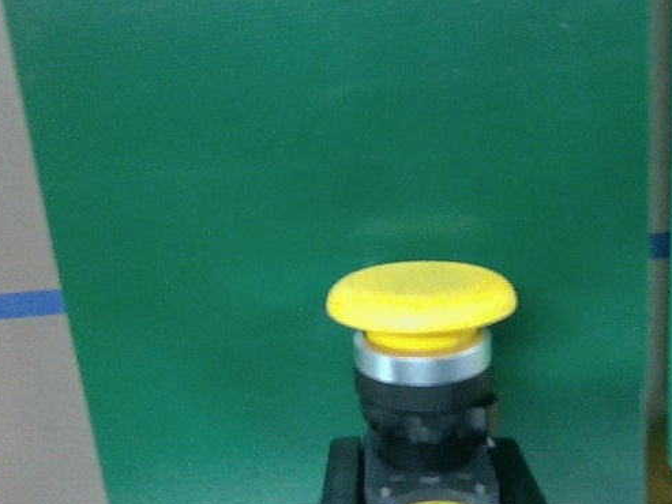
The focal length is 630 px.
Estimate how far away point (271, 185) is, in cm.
17.0
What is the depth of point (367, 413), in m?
0.141
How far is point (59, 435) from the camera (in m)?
0.256
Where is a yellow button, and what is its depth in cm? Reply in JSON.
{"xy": [415, 307], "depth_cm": 13.8}
